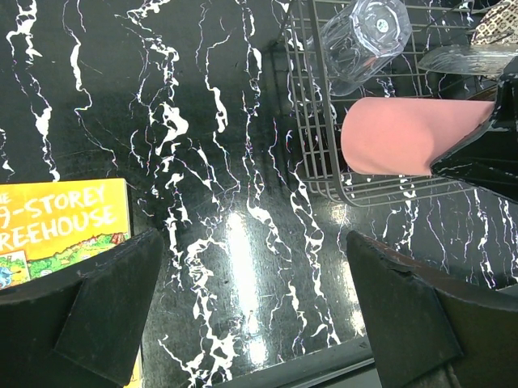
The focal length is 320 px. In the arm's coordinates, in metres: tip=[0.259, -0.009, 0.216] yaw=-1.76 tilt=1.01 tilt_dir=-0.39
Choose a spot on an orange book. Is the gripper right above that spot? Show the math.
Orange book: pixel (58, 224)
Going straight down, the gripper lands at: (201, 233)
Error right in the image ≈ -0.132 m
Error up in the image ≈ 0.007 m
Image right, in the arm's axes = (cos(yaw), sin(yaw)) = (cos(-1.76), sin(-1.76)) = (-0.188, -0.982)
Image up, in the arm's axes = (-sin(yaw), cos(yaw)) = (0.982, -0.188)
Move = error right × image right + error up × image up = -0.132 × (-0.188, -0.982) + 0.007 × (0.982, -0.188) = (0.032, 0.128) m
New position = tip + move = (0.259, -0.009) + (0.032, 0.128) = (0.291, 0.119) m
Distance to move = √(0.032² + 0.128²) = 0.132 m
Lined up (within 0.02 m)? 0.132 ≥ 0.02, so no
